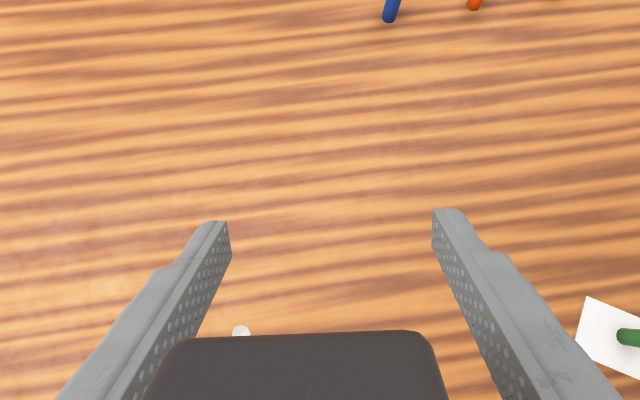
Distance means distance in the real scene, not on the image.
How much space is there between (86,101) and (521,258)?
762 mm

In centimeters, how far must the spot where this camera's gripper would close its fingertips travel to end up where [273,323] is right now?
50.5

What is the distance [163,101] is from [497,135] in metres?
0.571

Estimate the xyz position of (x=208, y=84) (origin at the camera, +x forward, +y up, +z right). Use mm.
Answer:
(721, 199, -192)

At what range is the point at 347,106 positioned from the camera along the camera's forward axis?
2.362 ft

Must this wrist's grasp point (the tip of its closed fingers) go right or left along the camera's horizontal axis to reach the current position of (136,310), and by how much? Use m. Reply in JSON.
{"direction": "left", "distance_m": 0.053}

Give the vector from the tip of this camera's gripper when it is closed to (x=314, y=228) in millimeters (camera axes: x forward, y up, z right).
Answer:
(502, -32, -13)

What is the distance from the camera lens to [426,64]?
743 millimetres

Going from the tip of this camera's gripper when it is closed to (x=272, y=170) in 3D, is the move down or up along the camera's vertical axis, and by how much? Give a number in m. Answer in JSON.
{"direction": "up", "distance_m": 0.062}

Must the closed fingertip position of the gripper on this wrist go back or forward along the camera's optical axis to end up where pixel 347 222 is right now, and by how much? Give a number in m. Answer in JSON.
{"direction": "forward", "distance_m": 0.506}

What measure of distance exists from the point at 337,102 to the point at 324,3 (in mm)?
196

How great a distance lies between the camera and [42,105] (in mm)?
704

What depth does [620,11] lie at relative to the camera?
780mm

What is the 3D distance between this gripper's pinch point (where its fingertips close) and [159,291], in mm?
71

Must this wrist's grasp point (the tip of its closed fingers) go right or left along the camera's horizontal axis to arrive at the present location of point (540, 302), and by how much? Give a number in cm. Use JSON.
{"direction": "right", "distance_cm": 5.0}

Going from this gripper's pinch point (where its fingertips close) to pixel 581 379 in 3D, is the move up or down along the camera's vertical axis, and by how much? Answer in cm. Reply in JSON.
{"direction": "down", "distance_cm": 2.1}

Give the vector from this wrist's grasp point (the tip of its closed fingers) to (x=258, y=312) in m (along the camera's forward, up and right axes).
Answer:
(0.471, -0.158, -0.097)

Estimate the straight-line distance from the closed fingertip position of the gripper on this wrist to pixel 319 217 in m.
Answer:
0.507

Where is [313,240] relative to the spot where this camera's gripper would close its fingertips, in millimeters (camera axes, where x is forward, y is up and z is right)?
(498, -51, -14)

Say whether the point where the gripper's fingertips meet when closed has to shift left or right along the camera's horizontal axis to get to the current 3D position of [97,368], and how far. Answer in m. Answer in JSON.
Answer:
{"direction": "left", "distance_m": 0.052}
